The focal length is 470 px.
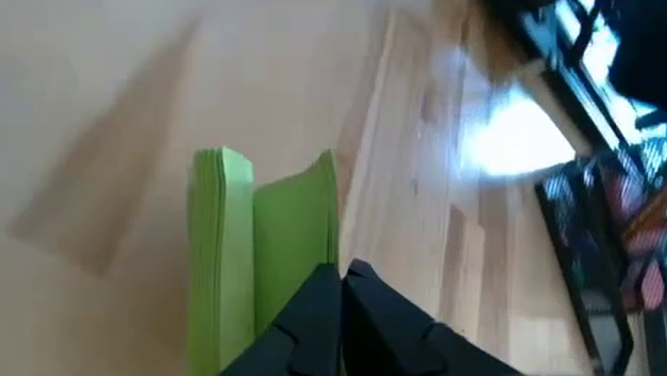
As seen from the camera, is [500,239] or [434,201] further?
[500,239]

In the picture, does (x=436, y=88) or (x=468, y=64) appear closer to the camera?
(x=436, y=88)

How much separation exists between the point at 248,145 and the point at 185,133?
29mm

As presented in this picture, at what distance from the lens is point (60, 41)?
15.1 centimetres

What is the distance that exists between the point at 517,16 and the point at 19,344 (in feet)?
1.404

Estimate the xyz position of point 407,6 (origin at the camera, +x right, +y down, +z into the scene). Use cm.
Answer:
(4.8, -12.1, 32.3)

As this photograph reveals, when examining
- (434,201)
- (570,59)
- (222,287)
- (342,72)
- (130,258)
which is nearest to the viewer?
(222,287)

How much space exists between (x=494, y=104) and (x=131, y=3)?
11.72 inches

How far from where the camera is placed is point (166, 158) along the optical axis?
0.170 m

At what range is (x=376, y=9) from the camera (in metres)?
0.296

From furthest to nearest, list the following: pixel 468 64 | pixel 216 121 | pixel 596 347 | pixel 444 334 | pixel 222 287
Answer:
pixel 596 347 → pixel 468 64 → pixel 216 121 → pixel 222 287 → pixel 444 334

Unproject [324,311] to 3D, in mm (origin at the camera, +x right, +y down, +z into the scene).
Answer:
(-2, 21, 79)

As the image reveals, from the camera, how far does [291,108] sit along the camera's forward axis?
0.223 meters

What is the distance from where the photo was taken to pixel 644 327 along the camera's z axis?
1.838 feet

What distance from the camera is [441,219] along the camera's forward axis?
29.8cm

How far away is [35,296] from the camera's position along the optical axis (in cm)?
13.0

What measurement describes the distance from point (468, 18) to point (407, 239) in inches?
8.57

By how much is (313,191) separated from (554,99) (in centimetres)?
45.7

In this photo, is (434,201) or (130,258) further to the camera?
(434,201)

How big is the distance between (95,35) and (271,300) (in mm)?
117

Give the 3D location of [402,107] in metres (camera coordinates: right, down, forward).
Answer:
(0.041, -0.049, 0.292)

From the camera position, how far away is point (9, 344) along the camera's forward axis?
12.2 centimetres

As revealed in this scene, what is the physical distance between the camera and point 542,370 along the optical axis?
1.151 ft
